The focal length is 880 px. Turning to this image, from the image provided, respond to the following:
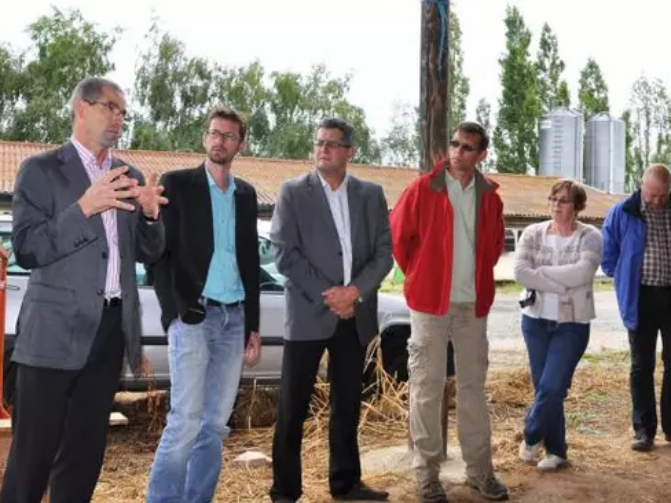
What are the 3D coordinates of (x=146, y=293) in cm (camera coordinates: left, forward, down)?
(140, 650, 31)

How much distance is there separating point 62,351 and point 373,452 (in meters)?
3.10

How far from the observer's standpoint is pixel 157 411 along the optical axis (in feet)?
22.5

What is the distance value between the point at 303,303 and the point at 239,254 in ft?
1.54

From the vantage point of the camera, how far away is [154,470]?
157 inches

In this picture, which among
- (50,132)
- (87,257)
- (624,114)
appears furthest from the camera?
(624,114)

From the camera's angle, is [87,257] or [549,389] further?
[549,389]

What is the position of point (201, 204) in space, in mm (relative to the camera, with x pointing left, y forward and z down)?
(628, 4125, -222)

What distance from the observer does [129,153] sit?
2896cm

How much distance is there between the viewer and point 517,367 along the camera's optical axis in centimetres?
973

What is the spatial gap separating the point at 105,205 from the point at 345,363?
6.44ft

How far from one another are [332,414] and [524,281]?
5.03ft

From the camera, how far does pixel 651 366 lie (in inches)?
238

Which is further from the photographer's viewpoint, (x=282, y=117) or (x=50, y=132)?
(x=282, y=117)

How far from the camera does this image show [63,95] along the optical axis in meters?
41.9

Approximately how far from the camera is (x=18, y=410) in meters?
3.20

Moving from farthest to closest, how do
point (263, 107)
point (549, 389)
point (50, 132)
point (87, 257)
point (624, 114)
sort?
point (624, 114)
point (263, 107)
point (50, 132)
point (549, 389)
point (87, 257)

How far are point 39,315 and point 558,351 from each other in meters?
3.26

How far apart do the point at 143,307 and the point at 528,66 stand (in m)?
43.5

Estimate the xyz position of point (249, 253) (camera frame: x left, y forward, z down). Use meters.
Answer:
(0.42, 4.30, 0.01)

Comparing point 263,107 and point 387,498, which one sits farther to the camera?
point 263,107

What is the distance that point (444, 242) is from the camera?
4.74m

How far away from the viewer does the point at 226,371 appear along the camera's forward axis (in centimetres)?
412
